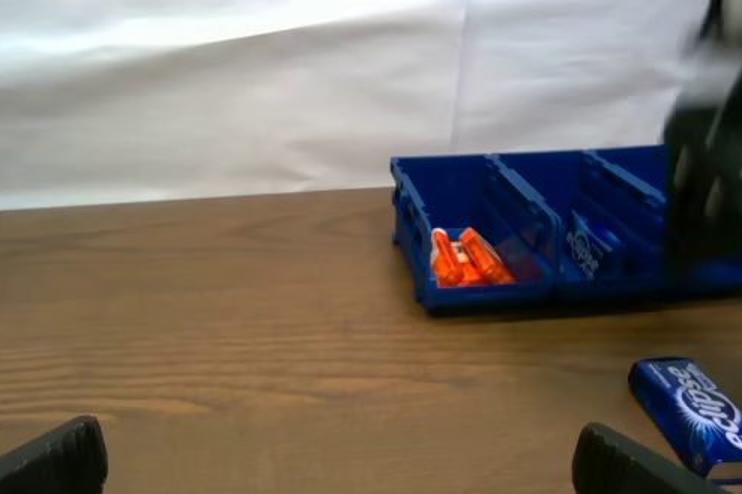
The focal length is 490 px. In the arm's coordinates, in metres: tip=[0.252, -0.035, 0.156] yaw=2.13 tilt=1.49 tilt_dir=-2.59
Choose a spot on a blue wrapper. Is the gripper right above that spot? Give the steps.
Blue wrapper: pixel (724, 451)
Where the gripper would land: below the image
Gap right in the image ≈ 0.201 m
Gap up in the image ≈ 0.117 m
Image right, in the arm's axes = (cos(yaw), sin(yaw)) = (cos(2.13), sin(2.13)) = (-0.531, 0.848)
Image up, in the arm's axes = (-sin(yaw), cos(yaw)) = (-0.848, -0.531)
Move = gap right × image right + gap up × image up = 0.201 × (-0.531, 0.848) + 0.117 × (-0.848, -0.531) = (-0.206, 0.108) m
Goal = tip + move = (0.252, -0.035) + (-0.206, 0.108) = (0.046, 0.073) m
Length of the move = √((-0.206)² + 0.108²) = 0.233 m
Lined up (within 0.02 m)? 0.233 ≥ 0.02, so no
